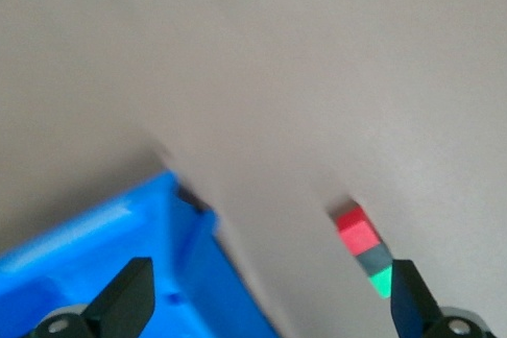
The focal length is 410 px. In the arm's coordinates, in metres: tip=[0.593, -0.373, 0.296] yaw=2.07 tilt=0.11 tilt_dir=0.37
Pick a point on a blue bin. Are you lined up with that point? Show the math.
Blue bin: pixel (208, 330)
Going straight down, the gripper lands at: (292, 135)
Gap right in the image ~ -0.069 m
Gap up in the image ~ -0.130 m
Image right, in the arm's axes = (cos(yaw), sin(yaw)) = (cos(2.07), sin(2.07)) = (-0.479, 0.878)
Image up, in the arm's axes = (-sin(yaw), cos(yaw)) = (-0.878, -0.479)
Move = gap right * image right + gap up * image up = -0.069 * (-0.479, 0.878) + (-0.130) * (-0.878, -0.479) = (0.147, 0.002) m
Goal = tip + move = (0.593, -0.373) + (0.147, 0.002) = (0.740, -0.371) m
Distance to move = sqrt(0.147**2 + 0.002**2) = 0.147 m
Lined up (within 0.02 m)? 0.147 >= 0.02, so no
